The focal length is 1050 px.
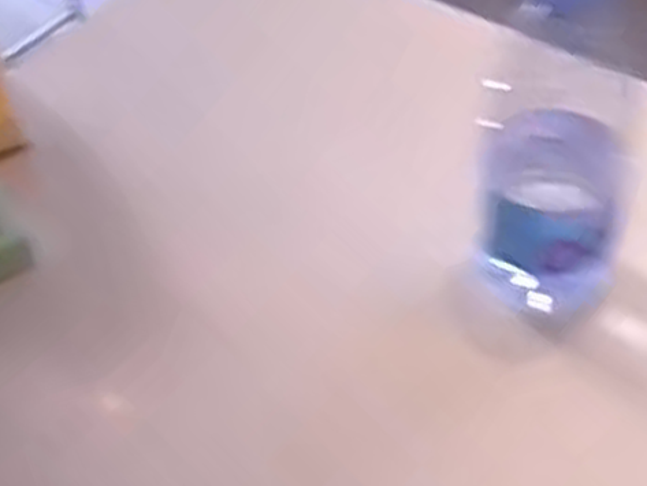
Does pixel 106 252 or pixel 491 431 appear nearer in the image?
pixel 491 431

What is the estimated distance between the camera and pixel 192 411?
546 mm

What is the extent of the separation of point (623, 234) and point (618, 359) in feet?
0.207

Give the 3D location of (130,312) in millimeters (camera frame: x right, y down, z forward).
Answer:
(-106, 38, 577)

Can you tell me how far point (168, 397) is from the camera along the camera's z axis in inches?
21.73

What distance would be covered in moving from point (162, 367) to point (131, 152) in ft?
0.429

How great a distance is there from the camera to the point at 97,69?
68.9 centimetres

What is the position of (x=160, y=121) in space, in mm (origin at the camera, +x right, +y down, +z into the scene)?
(-95, -71, 613)

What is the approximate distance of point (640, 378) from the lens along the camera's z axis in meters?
0.527

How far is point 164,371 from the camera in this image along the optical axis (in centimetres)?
55.9

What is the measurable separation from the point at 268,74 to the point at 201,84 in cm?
4.2

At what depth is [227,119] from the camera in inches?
23.65

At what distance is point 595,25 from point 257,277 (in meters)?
2.342

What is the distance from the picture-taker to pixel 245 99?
0.601 m

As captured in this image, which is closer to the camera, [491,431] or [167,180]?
[491,431]

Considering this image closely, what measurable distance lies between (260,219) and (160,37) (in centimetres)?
16.1

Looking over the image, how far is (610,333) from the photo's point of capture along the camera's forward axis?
0.524 m

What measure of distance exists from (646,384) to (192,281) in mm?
246

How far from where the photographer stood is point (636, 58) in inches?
110.06

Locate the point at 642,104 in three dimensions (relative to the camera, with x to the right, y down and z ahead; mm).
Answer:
(151, -66, 497)

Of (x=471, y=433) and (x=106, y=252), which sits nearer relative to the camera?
(x=471, y=433)
